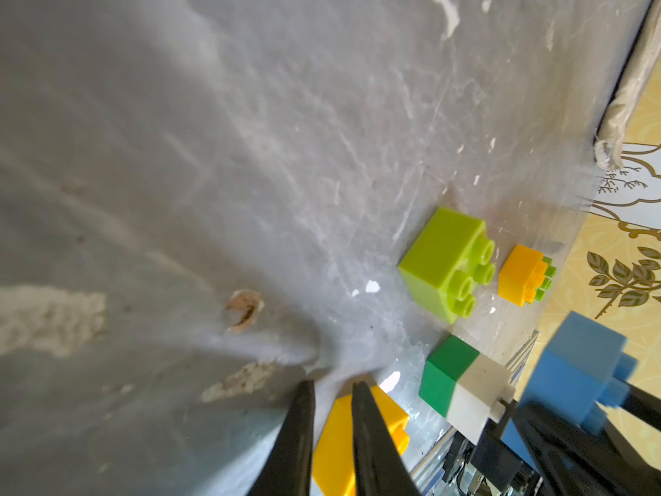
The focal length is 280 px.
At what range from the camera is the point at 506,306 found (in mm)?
281

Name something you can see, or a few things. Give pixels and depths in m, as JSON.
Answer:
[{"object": "lime brick", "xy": [442, 261], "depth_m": 0.102}]

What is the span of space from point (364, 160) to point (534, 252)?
0.204 meters

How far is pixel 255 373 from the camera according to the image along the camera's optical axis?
7.8cm

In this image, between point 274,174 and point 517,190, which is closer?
point 274,174

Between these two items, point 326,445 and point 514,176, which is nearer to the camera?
point 326,445

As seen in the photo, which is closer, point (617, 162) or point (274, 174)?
point (274, 174)

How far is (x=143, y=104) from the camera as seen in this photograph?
0.138 ft

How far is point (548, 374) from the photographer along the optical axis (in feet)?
0.388

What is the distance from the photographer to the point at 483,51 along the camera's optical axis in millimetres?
99

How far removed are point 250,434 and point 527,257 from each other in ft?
0.735

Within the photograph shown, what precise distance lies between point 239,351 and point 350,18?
78mm

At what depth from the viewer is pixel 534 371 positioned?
0.122 m

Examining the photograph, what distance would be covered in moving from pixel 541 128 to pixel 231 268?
0.662 feet

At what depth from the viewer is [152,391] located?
59mm

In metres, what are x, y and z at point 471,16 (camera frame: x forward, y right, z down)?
(0.087, 0.045, -0.070)

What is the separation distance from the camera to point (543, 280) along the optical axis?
0.222m

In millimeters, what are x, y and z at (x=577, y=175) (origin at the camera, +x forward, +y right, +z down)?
(301, 270, -74)
